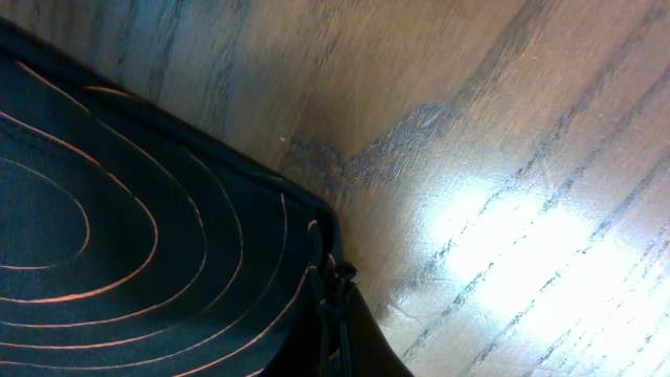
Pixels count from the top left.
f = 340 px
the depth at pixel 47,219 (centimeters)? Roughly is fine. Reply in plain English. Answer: It's about 9 cm away.
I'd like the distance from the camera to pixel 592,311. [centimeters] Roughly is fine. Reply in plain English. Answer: 9 cm, roughly.
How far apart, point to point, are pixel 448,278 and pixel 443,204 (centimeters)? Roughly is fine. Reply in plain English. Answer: I get 2 cm.
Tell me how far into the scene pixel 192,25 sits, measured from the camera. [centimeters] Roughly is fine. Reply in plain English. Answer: It's 8 cm away.
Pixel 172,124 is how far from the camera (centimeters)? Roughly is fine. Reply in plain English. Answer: It's 8 cm away.
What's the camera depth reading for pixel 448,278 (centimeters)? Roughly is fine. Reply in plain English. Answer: Looks like 9 cm.
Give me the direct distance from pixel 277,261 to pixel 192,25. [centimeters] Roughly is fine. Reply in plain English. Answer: Just about 6 cm.
